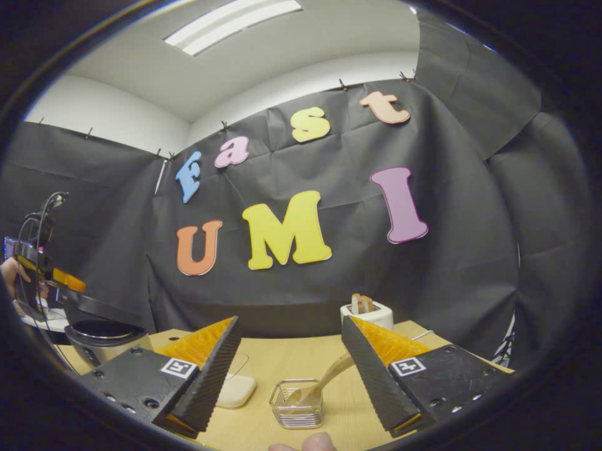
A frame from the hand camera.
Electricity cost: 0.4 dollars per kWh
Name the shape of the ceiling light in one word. Rectangular
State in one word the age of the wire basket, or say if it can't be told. Unknown
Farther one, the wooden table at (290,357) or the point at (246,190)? The point at (246,190)
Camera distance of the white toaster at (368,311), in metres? 0.504 metres
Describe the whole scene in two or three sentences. A two-jawed gripper with black and orange fingers reaches over a light wooden table holding a small wire basket, a white rounded object and a white toaster-like item. Behind it, black cloth covers the walls and carries large colourful letters. A ceiling light shines above, and part of a hand shows at the bottom edge.
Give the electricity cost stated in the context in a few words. 0.4 dollars per kWh
